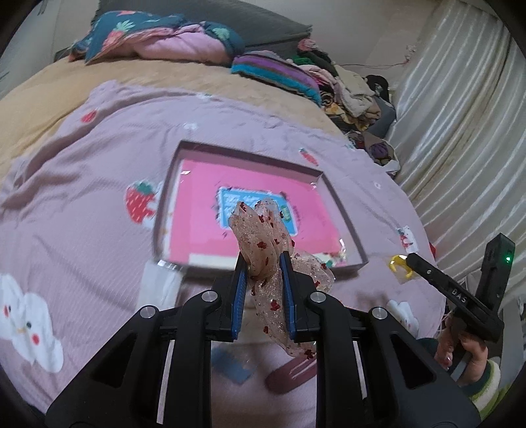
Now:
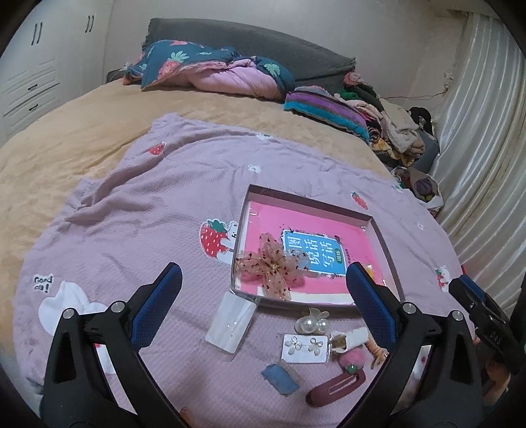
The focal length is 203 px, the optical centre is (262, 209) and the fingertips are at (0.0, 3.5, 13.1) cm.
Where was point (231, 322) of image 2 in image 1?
[157, 298]
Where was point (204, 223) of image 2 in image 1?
[130, 186]
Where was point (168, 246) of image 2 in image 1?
[93, 217]
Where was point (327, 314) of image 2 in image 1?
[273, 282]
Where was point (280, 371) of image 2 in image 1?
[225, 355]
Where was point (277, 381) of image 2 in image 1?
[226, 368]
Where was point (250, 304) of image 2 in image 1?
[175, 274]
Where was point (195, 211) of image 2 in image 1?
[122, 175]
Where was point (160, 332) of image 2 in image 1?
[87, 318]
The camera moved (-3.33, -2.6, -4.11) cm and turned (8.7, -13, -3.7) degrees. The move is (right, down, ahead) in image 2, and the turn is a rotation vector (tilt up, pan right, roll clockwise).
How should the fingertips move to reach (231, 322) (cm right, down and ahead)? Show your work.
Match in image 1: (157, 298)
Lens distortion: too large to triangulate
Depth ≈ 20.9 cm
Right of the camera ≈ -3.7 cm
Down from the camera ≈ 13.1 cm
Offset = (right, down, depth) − fingertips = (-3.7, 13.1, 20.9) − (0.0, 3.5, 13.1) = (-3.7, 9.6, 7.8) cm
Would closing now pinch that exact spot? no
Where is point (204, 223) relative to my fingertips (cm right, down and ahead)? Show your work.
Match in image 1: (130, 186)
Lens distortion: too large to triangulate
Depth ≈ 33.0 cm
Right of the camera ≈ -9.8 cm
Down from the camera ≈ 2.2 cm
Offset = (right, down, depth) − fingertips = (-9.8, 2.2, 33.0) − (0.0, 3.5, 13.1) = (-9.8, -1.3, 19.9) cm
Would closing now pinch that exact spot? no
